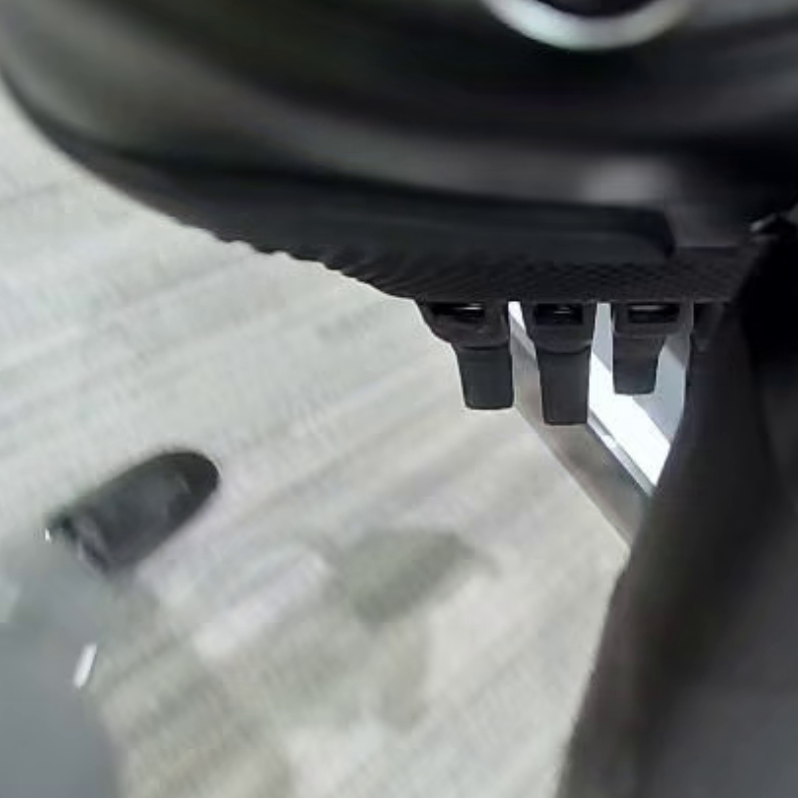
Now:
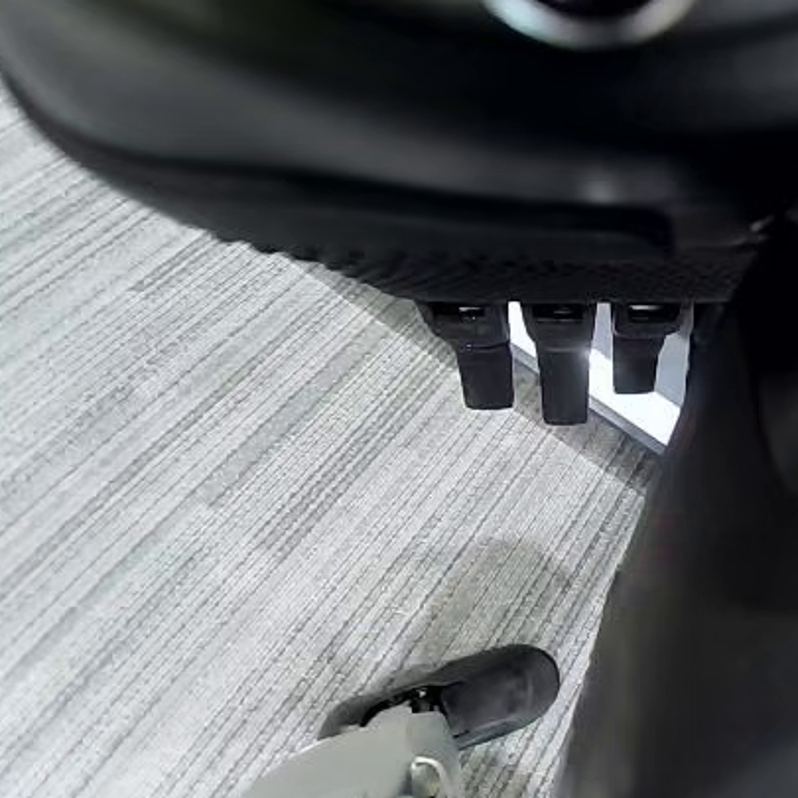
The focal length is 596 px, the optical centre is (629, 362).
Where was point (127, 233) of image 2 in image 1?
hidden
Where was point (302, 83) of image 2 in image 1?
on the gripper
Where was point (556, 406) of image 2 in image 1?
on the gripper
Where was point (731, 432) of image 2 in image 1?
on the gripper
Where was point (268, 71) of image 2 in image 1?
on the gripper
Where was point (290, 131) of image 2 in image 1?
on the gripper
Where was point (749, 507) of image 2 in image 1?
on the gripper
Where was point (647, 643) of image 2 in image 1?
on the gripper
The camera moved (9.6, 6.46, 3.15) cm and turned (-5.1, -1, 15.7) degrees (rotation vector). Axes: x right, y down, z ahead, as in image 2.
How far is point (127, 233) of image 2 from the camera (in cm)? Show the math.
In image 1: hidden, so can't triangulate
Depth ≈ 63.6 cm
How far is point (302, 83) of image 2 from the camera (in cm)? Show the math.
In image 1: it moves with the camera, so can't triangulate
Depth ≈ 5.0 cm
